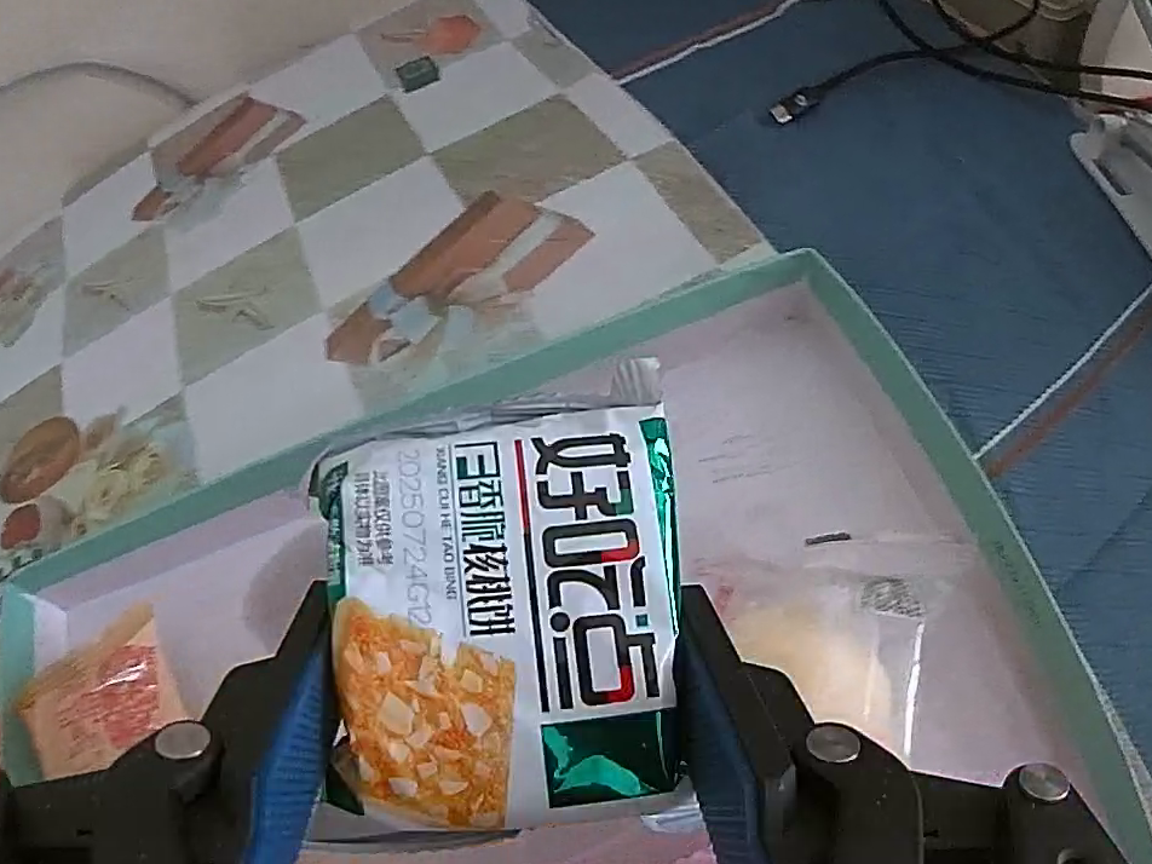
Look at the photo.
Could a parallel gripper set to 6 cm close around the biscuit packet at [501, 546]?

Yes.

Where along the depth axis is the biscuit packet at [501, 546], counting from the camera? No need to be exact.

Around 10 cm.

